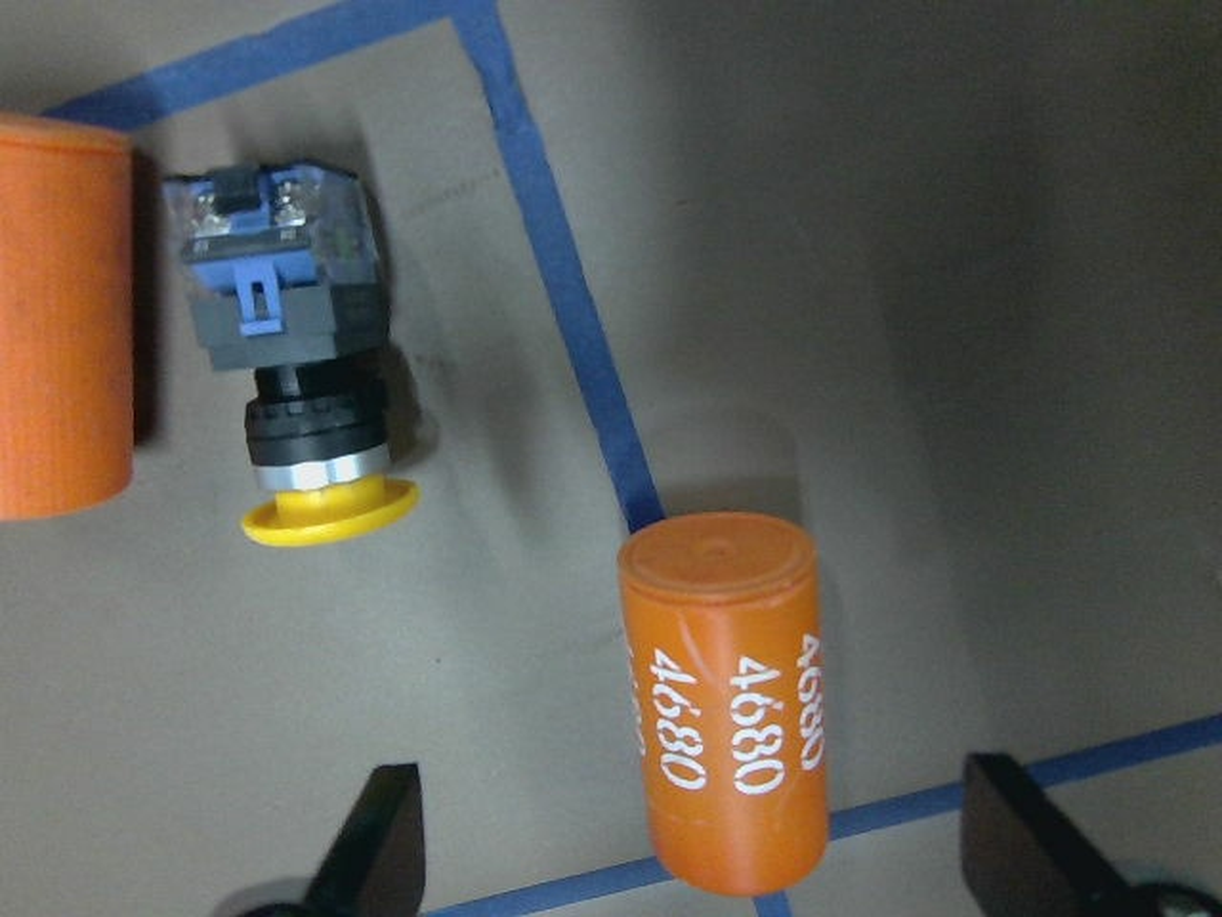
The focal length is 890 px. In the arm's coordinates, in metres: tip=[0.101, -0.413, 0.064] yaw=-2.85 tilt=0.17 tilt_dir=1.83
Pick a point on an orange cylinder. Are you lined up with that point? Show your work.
Orange cylinder: pixel (718, 591)
Spot straight below the gripper: (675, 685)
Error right in the image ≈ 0.010 m
Error up in the image ≈ 0.021 m
Image right, in the arm's axes = (cos(yaw), sin(yaw)) = (cos(-2.85), sin(-2.85)) = (-0.958, -0.287)
Image up, in the arm's axes = (-sin(yaw), cos(yaw)) = (0.287, -0.958)
Move = error right × image right + error up × image up = 0.010 × (-0.958, -0.287) + 0.021 × (0.287, -0.958) = (-0.004, -0.023) m
Target = tip + move = (0.101, -0.413) + (-0.004, -0.023) = (0.097, -0.436) m
Length of the move = √((-0.004)² + (-0.023)²) = 0.023 m
Lined up (within 0.02 m)? 0.023 ≥ 0.02, so no
